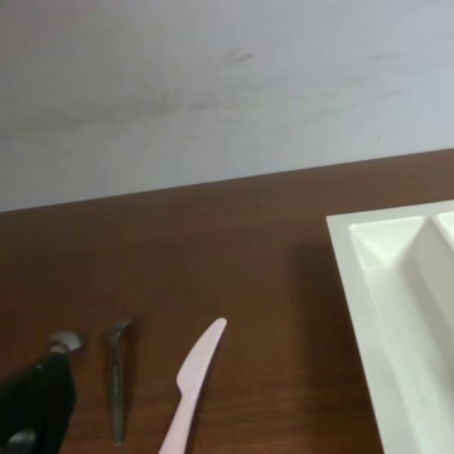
**Question:** how far is the hand from the pale pink plastic knife near x=196, y=365 at the finger tips
(a) 407 millimetres (b) 84 millimetres (c) 241 millimetres (d) 143 millimetres
**Answer:** c

